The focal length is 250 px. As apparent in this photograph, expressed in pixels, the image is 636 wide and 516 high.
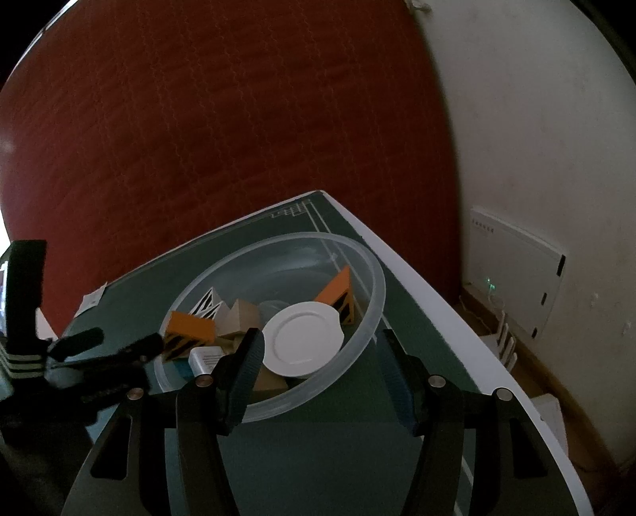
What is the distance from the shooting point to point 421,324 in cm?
17.4

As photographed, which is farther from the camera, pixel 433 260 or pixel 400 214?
pixel 433 260

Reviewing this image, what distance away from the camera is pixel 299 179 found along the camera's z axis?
556 mm

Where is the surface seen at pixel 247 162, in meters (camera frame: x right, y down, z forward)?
(-0.162, -0.246, 0.511)

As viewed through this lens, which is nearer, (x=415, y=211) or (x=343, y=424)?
(x=343, y=424)

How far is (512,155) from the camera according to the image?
0.430m

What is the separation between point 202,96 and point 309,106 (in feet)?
0.841

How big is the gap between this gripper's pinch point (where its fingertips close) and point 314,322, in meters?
0.043

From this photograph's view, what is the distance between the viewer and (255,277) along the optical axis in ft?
0.902

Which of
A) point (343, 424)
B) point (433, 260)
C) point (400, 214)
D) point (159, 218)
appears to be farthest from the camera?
point (433, 260)

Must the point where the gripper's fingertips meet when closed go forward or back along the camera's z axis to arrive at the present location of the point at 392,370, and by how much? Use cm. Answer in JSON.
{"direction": "back", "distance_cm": 3.8}

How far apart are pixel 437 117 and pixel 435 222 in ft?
1.099

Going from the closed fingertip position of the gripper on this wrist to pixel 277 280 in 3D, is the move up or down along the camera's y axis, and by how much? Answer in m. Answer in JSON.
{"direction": "up", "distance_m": 0.025}

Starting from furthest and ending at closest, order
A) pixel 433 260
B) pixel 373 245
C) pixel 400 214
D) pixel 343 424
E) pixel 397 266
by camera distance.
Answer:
pixel 433 260
pixel 400 214
pixel 373 245
pixel 397 266
pixel 343 424

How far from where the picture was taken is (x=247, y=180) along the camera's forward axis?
20.81 inches

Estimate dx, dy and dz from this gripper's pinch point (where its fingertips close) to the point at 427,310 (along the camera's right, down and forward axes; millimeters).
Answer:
(88, -3, 54)

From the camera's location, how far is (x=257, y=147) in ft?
1.643

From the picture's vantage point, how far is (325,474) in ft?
0.337

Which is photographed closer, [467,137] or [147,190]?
[147,190]

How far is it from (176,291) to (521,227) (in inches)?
32.49

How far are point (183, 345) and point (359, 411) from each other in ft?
0.453

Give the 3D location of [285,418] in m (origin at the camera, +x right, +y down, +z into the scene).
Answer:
(-0.022, 0.100, 0.142)

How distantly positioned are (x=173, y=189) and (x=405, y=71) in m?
0.682

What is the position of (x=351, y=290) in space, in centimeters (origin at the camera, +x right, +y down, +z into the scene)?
(2.4, 1.5, 17.8)

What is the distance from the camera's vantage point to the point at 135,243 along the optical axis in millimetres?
514

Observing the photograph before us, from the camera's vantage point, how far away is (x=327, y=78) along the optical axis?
1.498ft

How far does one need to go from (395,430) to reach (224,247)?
38.6 centimetres
